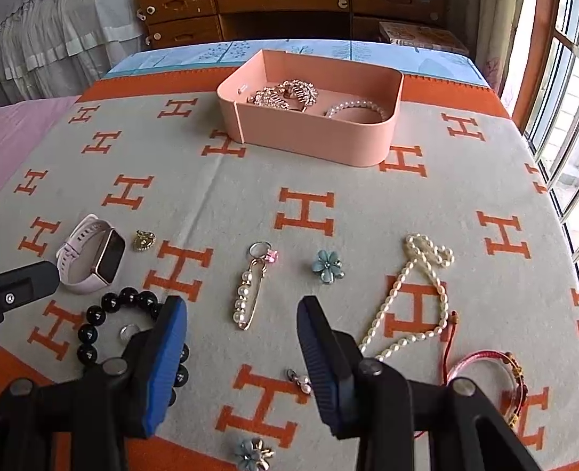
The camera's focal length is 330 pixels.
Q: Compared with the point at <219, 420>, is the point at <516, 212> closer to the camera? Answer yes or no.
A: no
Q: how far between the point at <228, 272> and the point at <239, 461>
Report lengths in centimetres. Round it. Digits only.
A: 13
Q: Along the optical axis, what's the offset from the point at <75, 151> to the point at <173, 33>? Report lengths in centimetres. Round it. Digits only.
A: 74
